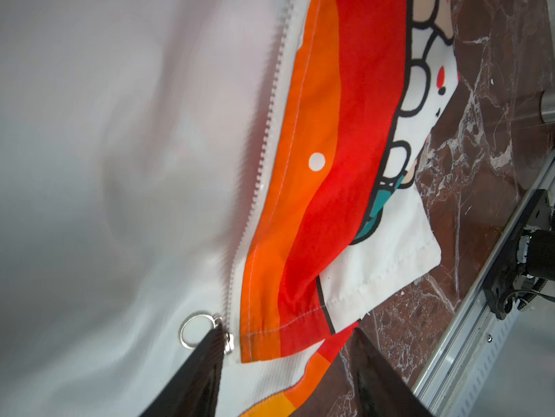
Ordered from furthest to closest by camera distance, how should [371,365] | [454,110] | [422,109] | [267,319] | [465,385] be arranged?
[465,385] > [454,110] > [267,319] > [422,109] > [371,365]

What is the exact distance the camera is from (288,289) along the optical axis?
0.164 meters

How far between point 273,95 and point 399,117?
68 mm

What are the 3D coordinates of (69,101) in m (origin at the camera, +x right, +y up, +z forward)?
(-0.083, 0.040, 0.096)

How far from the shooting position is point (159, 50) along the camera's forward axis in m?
0.103

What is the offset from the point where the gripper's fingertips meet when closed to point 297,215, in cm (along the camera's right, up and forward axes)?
(0.9, 4.7, 3.9)

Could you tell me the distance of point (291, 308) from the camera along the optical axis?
6.56 inches

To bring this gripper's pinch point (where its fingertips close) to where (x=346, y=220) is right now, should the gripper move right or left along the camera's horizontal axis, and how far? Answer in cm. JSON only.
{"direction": "right", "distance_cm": 3.9}

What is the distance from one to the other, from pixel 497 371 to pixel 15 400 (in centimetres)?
52.2

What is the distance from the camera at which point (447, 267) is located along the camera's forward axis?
263 mm

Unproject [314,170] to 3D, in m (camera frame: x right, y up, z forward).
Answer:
(0.019, 0.018, 0.117)

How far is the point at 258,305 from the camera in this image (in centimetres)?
15.4

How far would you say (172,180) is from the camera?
4.35 inches

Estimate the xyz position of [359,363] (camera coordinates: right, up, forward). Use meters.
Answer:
(0.028, -0.048, 0.077)

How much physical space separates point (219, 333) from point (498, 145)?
0.394 metres

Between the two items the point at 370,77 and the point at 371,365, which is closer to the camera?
the point at 371,365

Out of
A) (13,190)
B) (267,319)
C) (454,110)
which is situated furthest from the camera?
(454,110)

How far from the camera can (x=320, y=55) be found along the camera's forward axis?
0.344 ft

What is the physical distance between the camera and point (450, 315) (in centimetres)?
27.2

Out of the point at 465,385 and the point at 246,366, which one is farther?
the point at 465,385

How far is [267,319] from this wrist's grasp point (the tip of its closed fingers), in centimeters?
6.6

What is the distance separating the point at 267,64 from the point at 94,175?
8.9 cm

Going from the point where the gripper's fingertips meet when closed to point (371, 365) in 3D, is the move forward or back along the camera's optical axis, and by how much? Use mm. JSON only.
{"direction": "back", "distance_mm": 24}

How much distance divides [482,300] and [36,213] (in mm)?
441

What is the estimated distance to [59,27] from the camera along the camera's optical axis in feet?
0.313

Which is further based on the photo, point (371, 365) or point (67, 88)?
point (67, 88)

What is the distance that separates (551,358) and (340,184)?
65.3cm
